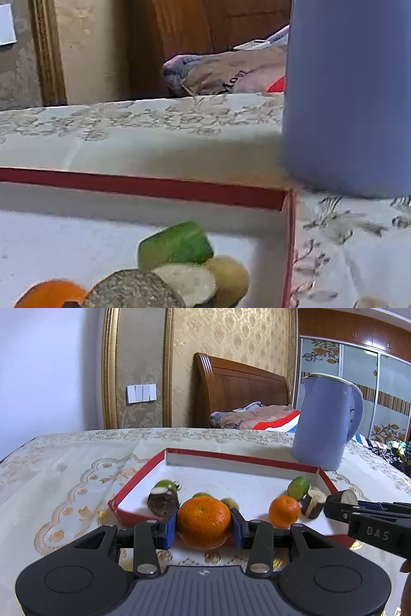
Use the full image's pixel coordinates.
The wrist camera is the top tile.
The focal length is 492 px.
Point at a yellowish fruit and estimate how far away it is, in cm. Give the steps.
Pixel: (228, 281)
Edge pixels: (224, 256), (235, 307)
Size in the image = √((235 - 224)² + (307 - 256)²) = 52 px
True size ≈ 2.8 cm
Distance = focal length · true size / size in the image = 492 · 2.8 / 52 = 26.5 cm
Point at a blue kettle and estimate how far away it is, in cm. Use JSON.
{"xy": [366, 54], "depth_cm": 32.7}
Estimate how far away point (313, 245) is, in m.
0.305
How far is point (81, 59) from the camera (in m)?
1.196
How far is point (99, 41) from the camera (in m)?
1.215
